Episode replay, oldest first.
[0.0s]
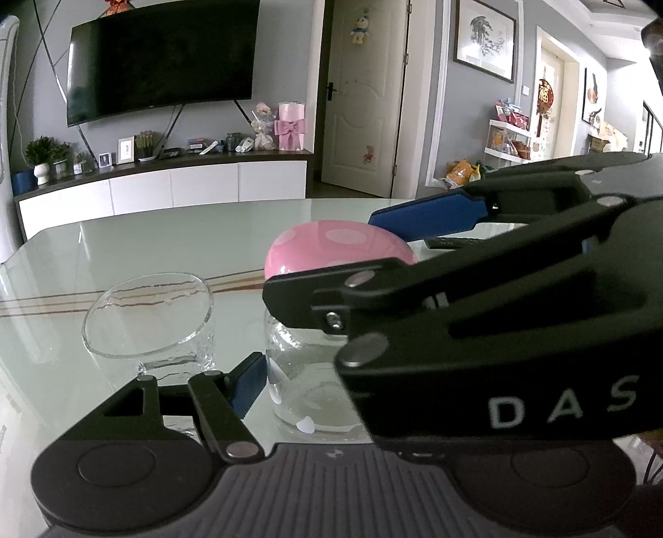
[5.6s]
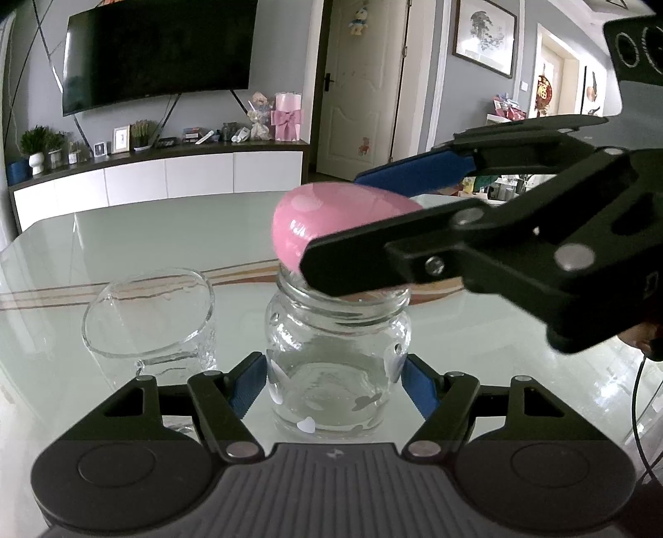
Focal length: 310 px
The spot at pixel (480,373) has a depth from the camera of 8.0 in.
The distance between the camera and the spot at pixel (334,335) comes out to 4.6 in.
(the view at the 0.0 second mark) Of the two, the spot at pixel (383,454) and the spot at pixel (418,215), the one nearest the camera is the spot at pixel (383,454).
